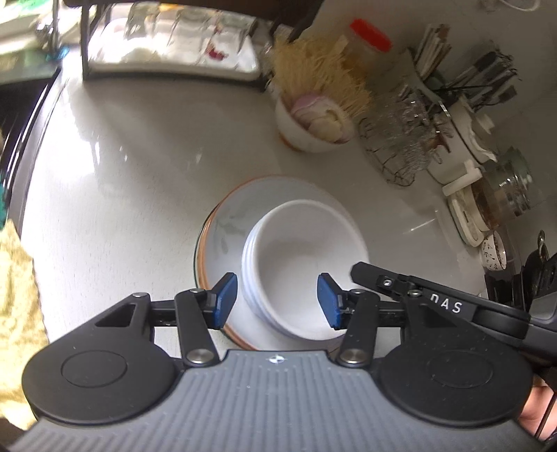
[INFO] point (132,179) z-depth (mm): 249
[INFO] viewer distance to point (233,192) (mm): 240
[INFO] point (251,92) to point (132,179) dist (mm): 238
[INFO] further back: point (469,78) or point (236,106): point (469,78)
[INFO] point (191,80) distance to camera (mm): 335
[INFO] camera-to-point (251,92) distance (mm): 383
[INFO] distance from point (236,106) to point (191,80) (mm): 82
[INFO] point (233,192) distance from point (368,249) (mm): 231
